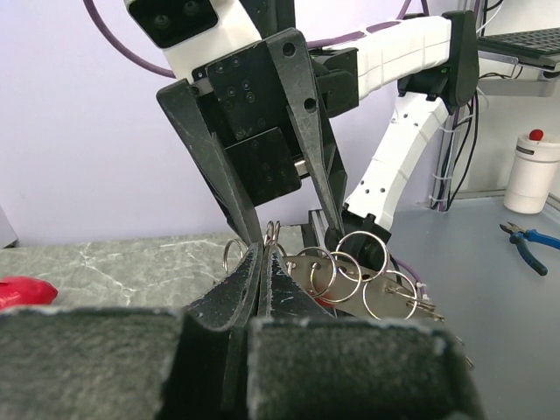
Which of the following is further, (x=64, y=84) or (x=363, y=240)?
(x=64, y=84)

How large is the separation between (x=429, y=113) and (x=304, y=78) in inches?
12.92

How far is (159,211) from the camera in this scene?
2.647 feet

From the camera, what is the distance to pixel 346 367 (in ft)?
0.101

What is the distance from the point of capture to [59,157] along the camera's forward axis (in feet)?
2.411

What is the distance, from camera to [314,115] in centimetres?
19.2

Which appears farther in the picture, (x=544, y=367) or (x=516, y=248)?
(x=516, y=248)

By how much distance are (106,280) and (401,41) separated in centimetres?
63.0

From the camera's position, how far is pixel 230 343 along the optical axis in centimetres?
5.1

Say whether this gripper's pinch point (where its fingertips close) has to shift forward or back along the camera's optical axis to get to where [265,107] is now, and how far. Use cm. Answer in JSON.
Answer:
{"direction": "forward", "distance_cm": 6.6}

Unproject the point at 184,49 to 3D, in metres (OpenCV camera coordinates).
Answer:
(-0.056, -0.097, 0.202)

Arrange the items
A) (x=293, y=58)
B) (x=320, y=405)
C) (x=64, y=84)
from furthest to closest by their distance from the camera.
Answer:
(x=64, y=84)
(x=293, y=58)
(x=320, y=405)

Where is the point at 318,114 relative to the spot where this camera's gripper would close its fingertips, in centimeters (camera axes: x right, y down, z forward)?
(2.9, -7.4, 4.6)

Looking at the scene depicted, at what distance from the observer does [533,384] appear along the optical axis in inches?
16.14

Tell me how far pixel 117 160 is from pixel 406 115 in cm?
59.4

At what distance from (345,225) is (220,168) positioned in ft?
1.054

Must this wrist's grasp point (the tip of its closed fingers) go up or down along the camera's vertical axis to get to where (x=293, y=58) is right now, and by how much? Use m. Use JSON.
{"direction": "up", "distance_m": 0.104}

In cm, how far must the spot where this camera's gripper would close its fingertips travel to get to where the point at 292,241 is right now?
58.0

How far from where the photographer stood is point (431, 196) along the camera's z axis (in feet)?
2.598

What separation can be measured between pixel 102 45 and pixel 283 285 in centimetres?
71.8

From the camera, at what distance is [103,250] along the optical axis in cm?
74.3

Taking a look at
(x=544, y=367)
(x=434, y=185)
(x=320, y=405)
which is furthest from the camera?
(x=434, y=185)

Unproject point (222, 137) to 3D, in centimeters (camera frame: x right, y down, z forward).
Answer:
(-3.6, -4.7, 21.7)

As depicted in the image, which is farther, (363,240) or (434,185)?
(434,185)

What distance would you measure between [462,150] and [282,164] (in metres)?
0.654

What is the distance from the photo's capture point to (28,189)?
76.6cm

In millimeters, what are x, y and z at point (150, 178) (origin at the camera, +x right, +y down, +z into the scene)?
(-287, -75, 767)
